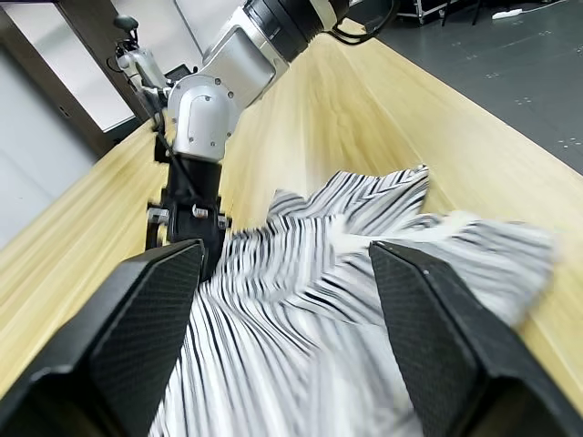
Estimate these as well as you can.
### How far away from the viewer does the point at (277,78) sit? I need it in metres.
Somewhere near 0.268 meters.

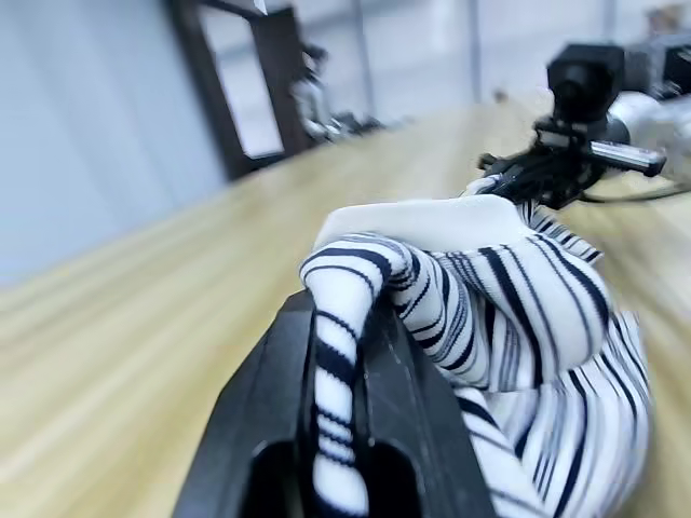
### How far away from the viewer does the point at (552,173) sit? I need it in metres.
Somewhere near 0.242 meters.

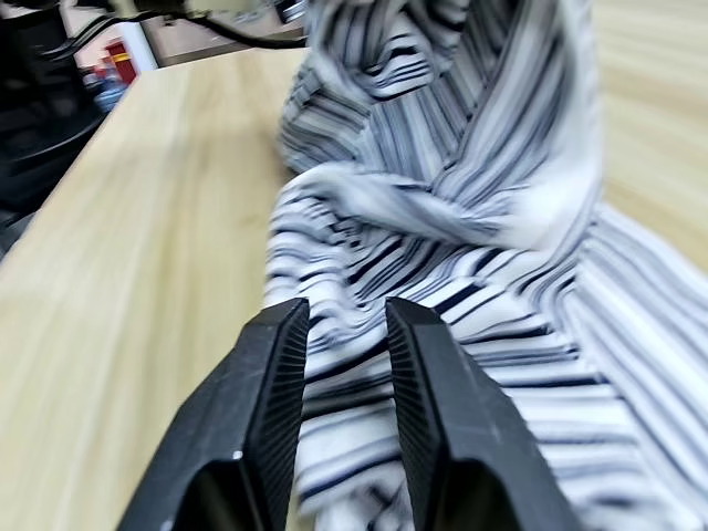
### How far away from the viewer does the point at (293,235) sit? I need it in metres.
Somewhere near 0.170 meters.

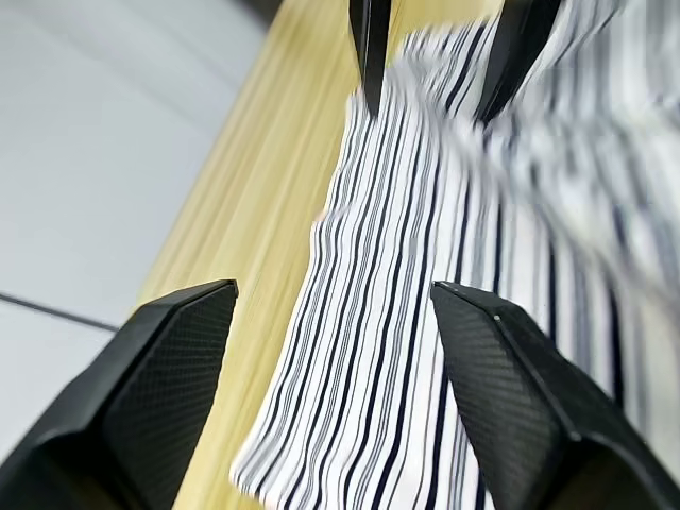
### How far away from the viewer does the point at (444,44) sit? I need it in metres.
Somewhere near 0.254 meters.

